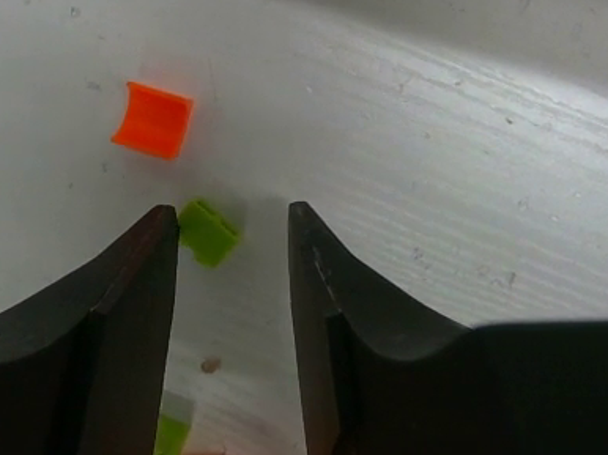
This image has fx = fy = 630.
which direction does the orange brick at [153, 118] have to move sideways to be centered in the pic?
Right.
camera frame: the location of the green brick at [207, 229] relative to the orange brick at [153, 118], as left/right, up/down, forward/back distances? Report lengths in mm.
13 mm to the right; 28 mm down; 2 mm forward.
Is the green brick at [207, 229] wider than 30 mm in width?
No.
